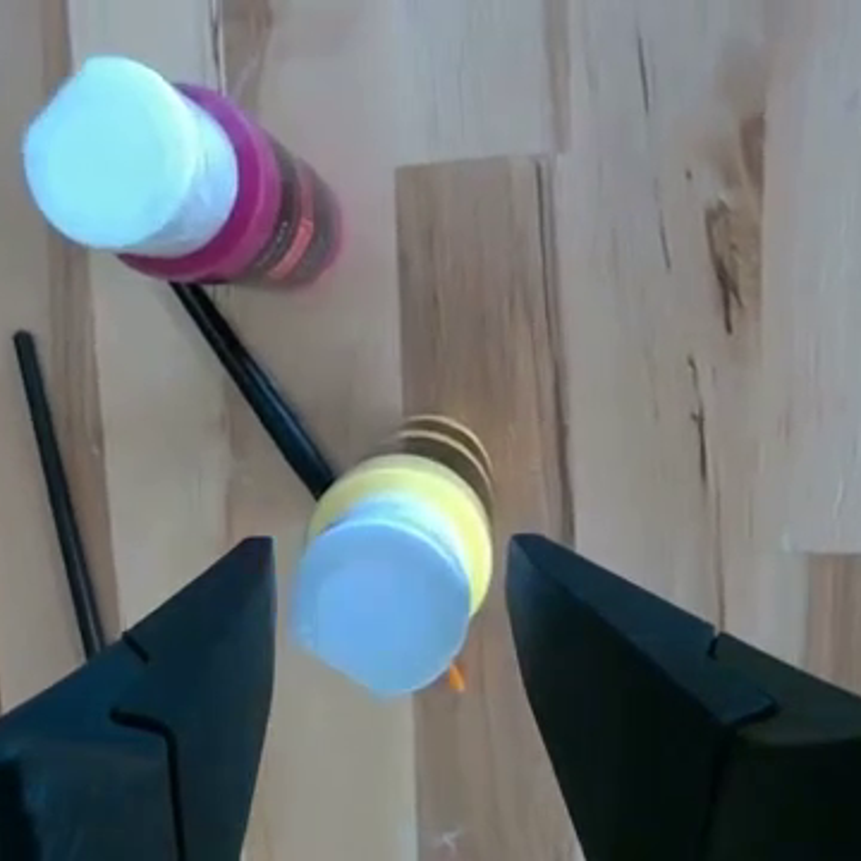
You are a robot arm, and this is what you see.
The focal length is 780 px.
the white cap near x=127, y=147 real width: 3 cm
